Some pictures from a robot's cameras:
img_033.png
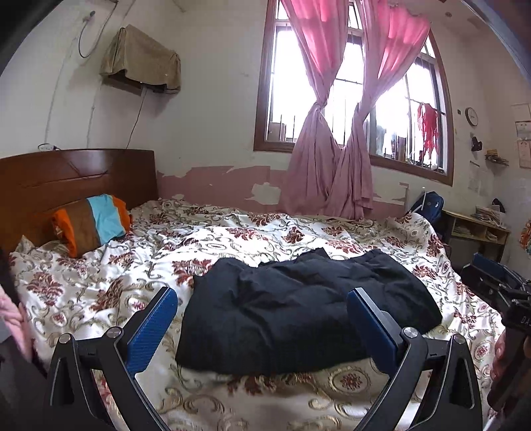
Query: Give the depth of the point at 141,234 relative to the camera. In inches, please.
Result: Roughly 37.9 inches.
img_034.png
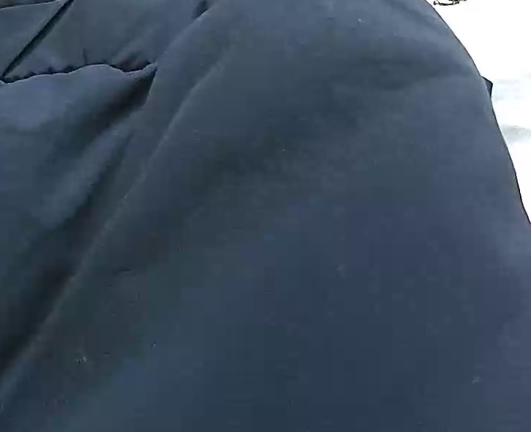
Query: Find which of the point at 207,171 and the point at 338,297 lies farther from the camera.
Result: The point at 207,171.
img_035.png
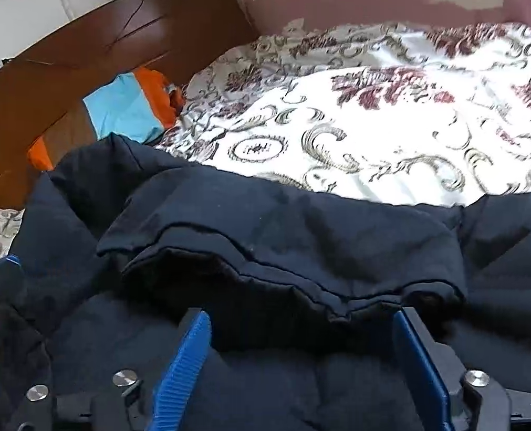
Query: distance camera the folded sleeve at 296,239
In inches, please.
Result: Estimated at 7.2 inches.
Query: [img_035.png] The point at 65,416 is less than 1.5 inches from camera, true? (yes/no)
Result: no
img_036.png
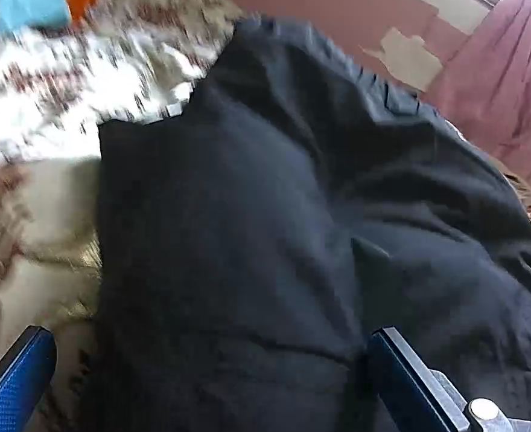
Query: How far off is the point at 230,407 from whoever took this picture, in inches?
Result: 3.3 inches from the camera.
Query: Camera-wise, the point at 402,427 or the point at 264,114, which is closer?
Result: It's the point at 402,427.
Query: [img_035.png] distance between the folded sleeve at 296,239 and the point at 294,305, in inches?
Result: Around 1.5 inches, point to point.
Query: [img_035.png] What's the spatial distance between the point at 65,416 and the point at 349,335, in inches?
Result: It's about 5.3 inches.
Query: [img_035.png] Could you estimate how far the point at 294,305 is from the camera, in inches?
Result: Maybe 6.3 inches.
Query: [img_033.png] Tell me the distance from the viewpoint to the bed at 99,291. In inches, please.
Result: Maybe 18.1 inches.
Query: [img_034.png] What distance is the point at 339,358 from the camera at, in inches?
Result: The point at 339,358 sits about 2.7 inches away.
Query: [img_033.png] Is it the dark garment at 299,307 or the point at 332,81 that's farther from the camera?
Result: The point at 332,81 is more distant.
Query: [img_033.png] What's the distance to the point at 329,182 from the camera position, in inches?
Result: 53.1 inches, roughly.
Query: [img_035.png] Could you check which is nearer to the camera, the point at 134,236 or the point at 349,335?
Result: I'd say the point at 349,335.
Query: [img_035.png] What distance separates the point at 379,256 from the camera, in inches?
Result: About 6.6 inches.
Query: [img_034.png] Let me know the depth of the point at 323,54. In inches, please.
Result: It's 3.9 inches away.
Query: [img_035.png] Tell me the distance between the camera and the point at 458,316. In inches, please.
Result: The camera is 5.6 inches from the point at 458,316.
